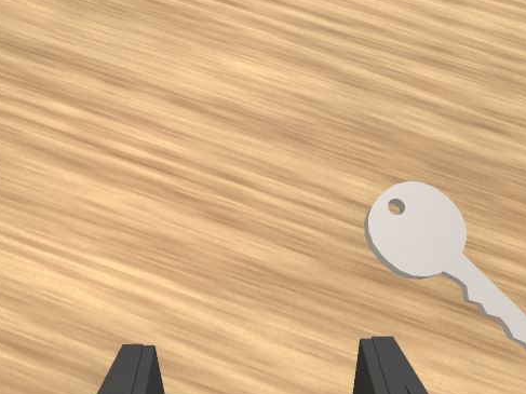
distance, fingertips to the key near x=439, y=250 (meters): 0.049
tool tip to point x=190, y=247 (meters): 0.031
